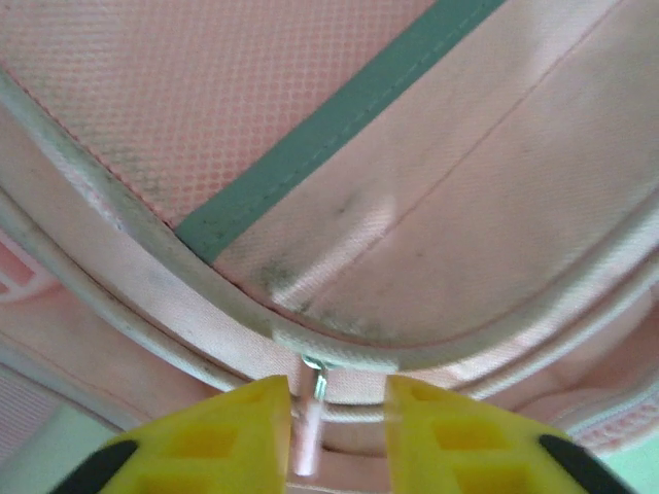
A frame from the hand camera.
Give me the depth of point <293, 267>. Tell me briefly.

The camera is 3.7 inches from point <293, 267>.

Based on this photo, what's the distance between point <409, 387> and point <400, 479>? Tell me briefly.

My estimate is 0.7 inches.

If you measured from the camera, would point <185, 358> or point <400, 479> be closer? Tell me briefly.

That's point <400, 479>.

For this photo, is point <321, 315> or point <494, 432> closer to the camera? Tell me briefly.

Looks like point <494, 432>.

